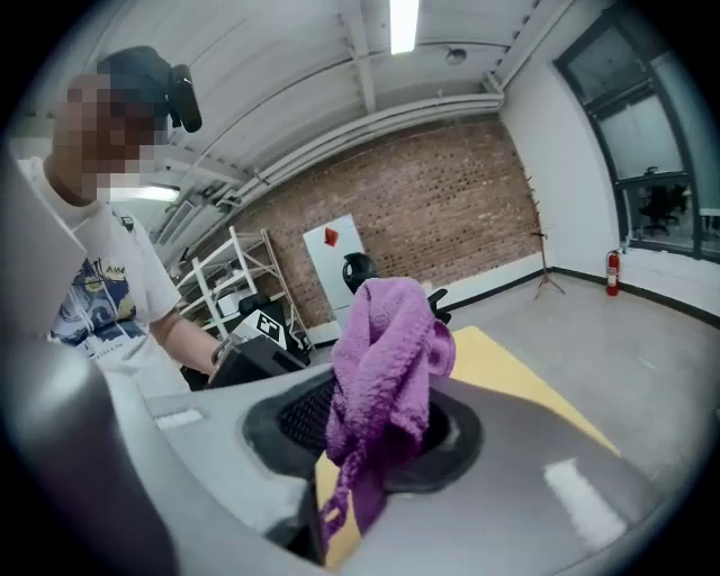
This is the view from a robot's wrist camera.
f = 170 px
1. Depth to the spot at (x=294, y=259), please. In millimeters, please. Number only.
2189
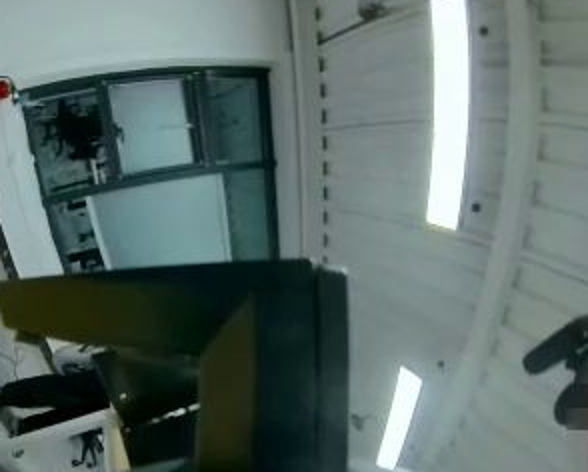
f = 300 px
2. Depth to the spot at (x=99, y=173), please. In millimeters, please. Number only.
2167
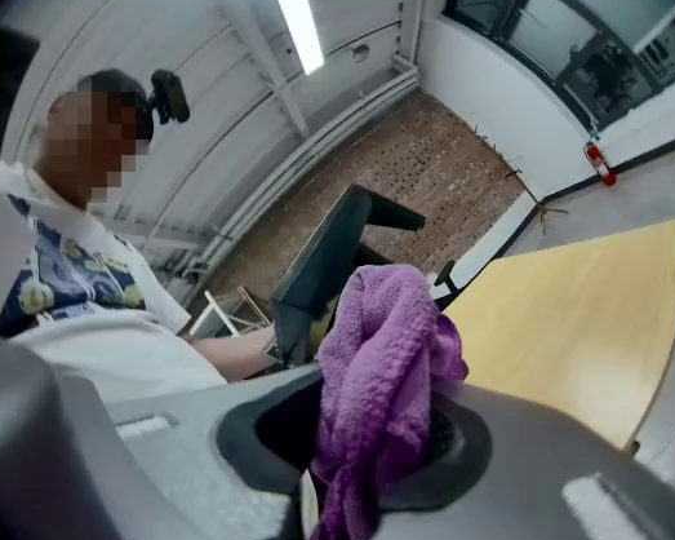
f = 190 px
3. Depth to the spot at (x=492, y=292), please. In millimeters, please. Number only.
445
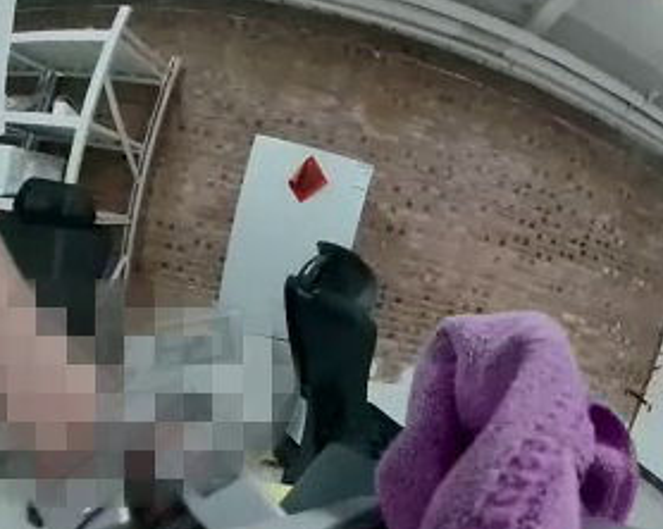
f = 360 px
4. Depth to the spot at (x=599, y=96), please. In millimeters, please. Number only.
1686
